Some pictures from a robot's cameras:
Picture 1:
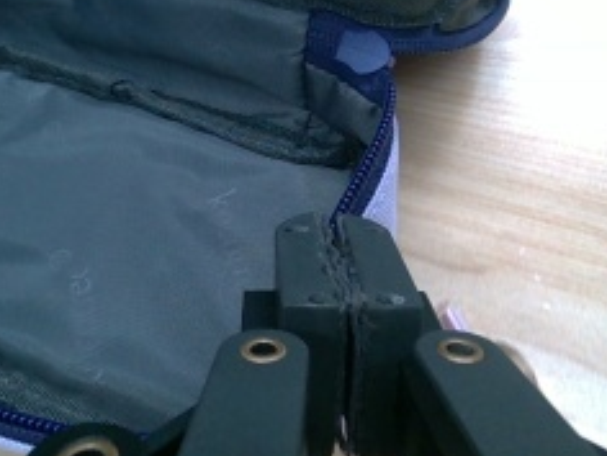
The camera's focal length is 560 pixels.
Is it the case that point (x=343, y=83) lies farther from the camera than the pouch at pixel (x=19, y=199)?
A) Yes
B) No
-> B
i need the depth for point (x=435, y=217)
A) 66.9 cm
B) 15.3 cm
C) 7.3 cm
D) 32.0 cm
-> B
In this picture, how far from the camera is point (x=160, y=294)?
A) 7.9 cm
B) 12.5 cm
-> B
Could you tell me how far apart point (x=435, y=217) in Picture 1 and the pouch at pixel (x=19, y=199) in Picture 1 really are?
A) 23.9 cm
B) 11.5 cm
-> B
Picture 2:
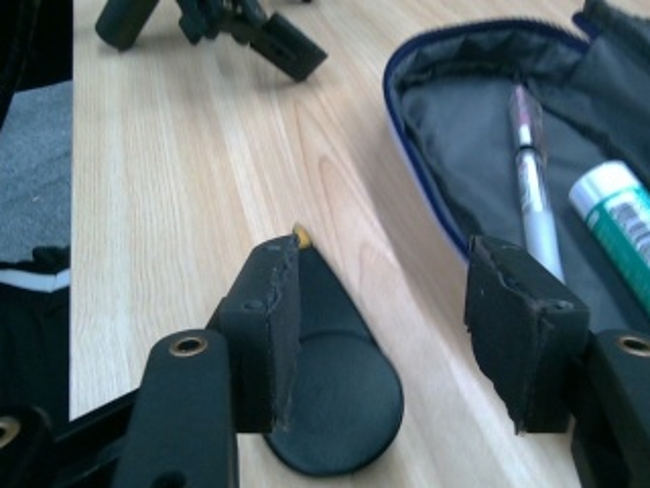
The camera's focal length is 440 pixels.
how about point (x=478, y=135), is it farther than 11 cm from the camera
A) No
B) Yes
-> B
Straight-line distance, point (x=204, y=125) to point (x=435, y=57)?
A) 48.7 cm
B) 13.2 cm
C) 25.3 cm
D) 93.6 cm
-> B
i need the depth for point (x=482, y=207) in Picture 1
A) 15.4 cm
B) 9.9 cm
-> A
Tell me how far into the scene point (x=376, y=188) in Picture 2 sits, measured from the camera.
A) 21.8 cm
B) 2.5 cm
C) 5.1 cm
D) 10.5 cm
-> A
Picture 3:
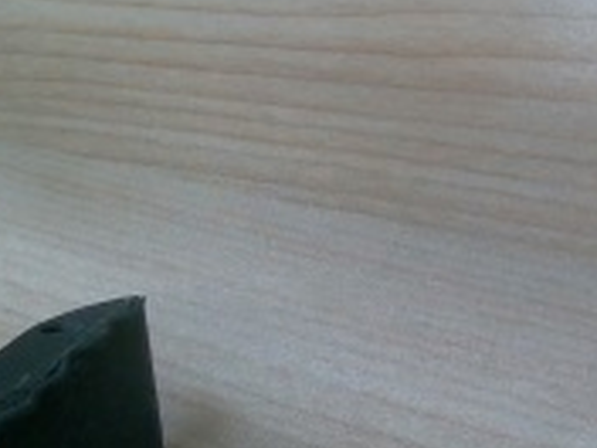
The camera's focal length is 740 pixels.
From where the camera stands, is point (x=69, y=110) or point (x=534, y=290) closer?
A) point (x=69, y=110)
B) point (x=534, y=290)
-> B
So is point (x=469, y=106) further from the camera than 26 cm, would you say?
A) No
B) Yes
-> A
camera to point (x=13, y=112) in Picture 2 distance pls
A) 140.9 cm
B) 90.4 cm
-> A
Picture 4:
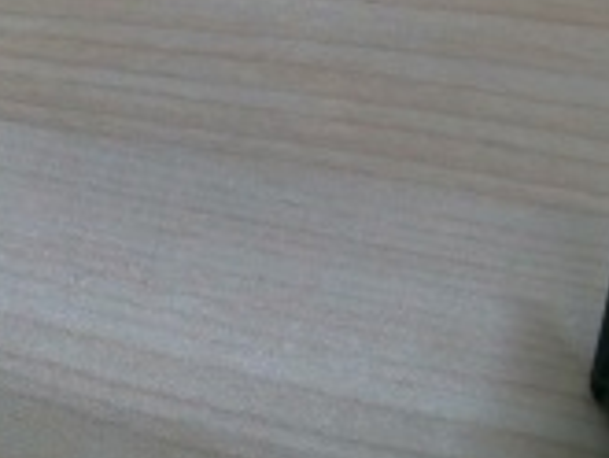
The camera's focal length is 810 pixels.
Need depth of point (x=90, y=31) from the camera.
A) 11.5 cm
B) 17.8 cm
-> A
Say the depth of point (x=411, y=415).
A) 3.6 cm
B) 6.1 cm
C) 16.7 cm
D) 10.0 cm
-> D
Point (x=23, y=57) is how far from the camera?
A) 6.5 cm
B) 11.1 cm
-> B
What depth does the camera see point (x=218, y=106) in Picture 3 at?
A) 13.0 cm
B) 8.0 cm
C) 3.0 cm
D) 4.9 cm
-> A
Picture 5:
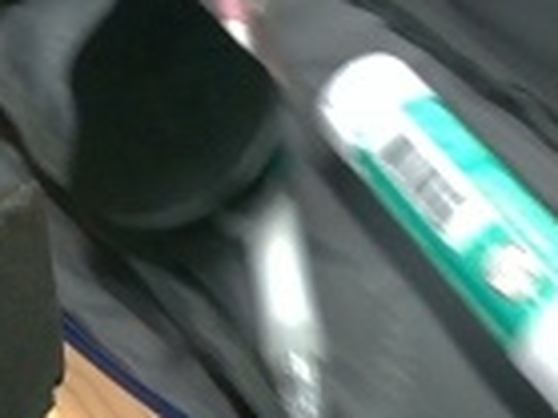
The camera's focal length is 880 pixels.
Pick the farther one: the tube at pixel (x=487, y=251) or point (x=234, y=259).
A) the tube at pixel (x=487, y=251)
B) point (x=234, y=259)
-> B
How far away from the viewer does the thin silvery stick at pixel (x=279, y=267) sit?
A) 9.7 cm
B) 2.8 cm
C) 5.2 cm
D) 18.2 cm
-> D
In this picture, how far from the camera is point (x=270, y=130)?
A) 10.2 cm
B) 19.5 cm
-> B
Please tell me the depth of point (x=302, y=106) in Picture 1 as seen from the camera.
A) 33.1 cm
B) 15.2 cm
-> B
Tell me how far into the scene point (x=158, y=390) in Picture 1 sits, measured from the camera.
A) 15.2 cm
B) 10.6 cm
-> B
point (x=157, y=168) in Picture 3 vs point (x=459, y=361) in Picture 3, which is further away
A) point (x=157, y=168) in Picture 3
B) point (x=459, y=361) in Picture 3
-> A
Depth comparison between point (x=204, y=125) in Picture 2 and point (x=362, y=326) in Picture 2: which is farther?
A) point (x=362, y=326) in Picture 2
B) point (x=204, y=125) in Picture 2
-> B
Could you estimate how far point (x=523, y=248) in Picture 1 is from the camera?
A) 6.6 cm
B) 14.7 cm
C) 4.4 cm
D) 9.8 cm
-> B
